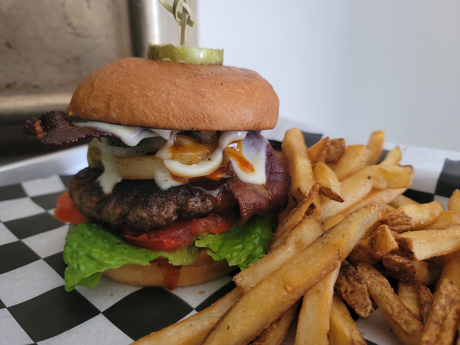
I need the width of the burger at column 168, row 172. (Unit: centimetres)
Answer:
13.5 cm
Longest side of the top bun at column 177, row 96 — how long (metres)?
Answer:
0.105 m
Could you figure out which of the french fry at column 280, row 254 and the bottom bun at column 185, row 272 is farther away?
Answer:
the bottom bun
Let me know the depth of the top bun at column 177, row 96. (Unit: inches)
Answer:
8.2 in
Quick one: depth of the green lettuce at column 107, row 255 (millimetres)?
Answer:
214 mm
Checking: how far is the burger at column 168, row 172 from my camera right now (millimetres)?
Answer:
225 mm
